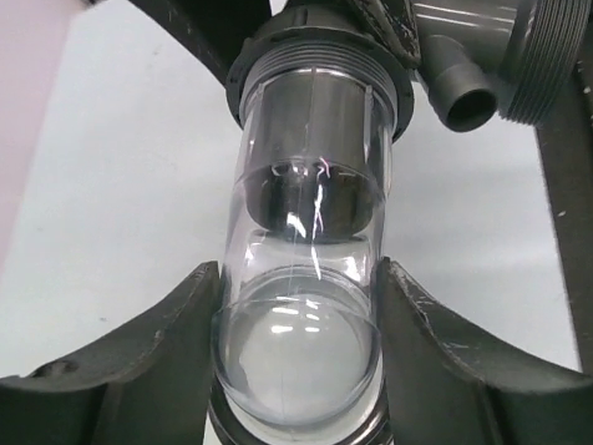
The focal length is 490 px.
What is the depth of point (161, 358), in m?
0.080
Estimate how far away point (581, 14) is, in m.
0.175
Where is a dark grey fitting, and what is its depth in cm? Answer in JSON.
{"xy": [507, 49], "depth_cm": 18.1}
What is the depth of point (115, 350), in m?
0.080
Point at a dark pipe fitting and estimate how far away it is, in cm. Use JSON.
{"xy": [462, 99], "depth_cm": 17.7}
